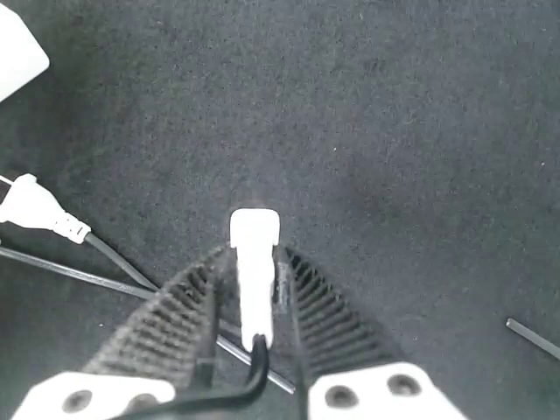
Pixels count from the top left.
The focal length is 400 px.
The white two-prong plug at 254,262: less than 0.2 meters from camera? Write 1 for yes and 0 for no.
1
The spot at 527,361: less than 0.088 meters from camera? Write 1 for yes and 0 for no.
0
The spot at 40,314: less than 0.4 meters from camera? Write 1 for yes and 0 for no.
1
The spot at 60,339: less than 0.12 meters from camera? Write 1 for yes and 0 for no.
0
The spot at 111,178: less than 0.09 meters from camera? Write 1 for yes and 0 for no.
0
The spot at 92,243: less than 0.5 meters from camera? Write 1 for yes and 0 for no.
1
